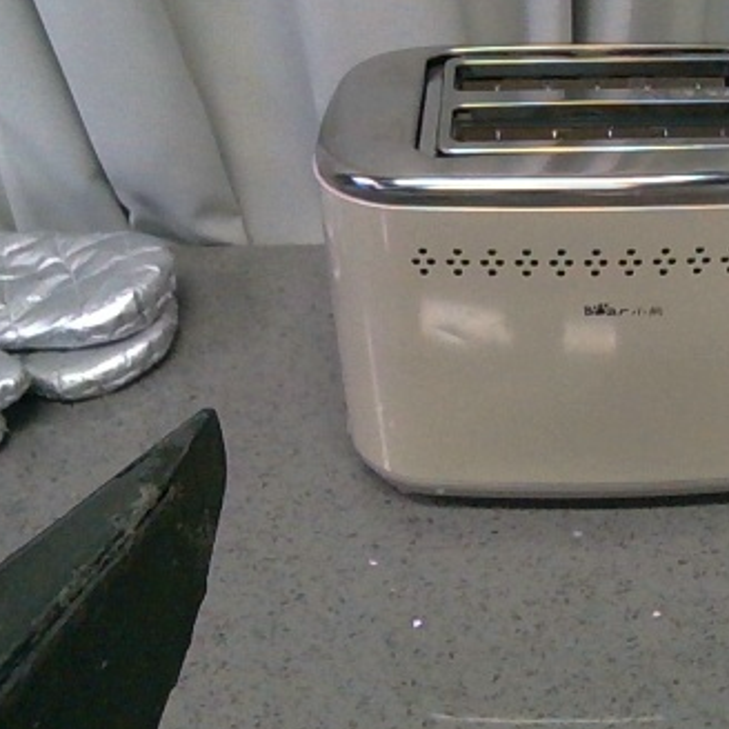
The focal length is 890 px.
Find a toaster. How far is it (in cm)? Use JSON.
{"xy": [614, 258], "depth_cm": 34.5}
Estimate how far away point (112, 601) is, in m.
0.075
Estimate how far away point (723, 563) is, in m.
0.401
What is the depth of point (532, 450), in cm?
39.8
